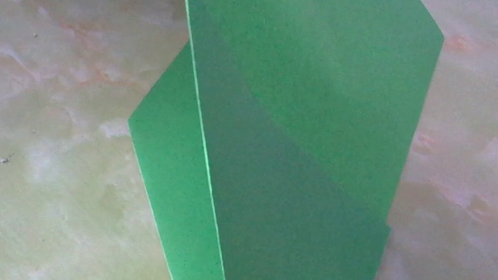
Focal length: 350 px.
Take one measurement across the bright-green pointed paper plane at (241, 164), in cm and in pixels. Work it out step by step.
Physical size ≈ 9.6 cm
Opposite edges: (132, 134), (389, 206)
Size in the image = √((389 - 132)² + (206 - 134)²) = 267 px
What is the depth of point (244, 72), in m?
0.101
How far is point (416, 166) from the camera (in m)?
0.133
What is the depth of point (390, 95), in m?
0.133
